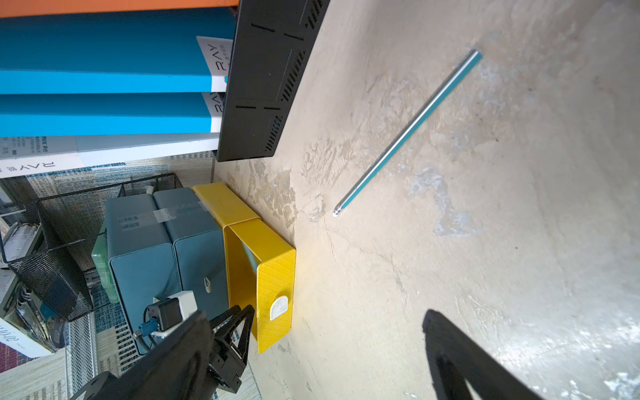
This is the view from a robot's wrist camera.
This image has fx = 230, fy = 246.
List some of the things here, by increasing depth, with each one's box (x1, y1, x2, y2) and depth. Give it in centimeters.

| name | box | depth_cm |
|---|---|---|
| blue box | [0, 92, 223, 137] | 19.9 |
| black metal rack | [216, 0, 329, 161] | 23.0 |
| blue box | [105, 194, 182, 333] | 32.8 |
| yellow plastic box | [192, 182, 296, 353] | 35.5 |
| blue box | [153, 188, 229, 319] | 36.9 |
| black wire mesh basket | [0, 173, 182, 321] | 55.7 |

